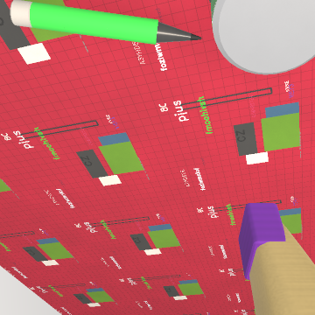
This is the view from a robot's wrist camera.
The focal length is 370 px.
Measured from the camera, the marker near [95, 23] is 10.5 in away.
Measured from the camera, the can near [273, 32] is 9.5 in away.
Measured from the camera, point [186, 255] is 21.2 in away.
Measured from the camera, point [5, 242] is 21.2 in away.
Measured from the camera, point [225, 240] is 19.8 in away.
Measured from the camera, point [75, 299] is 26.8 in away.
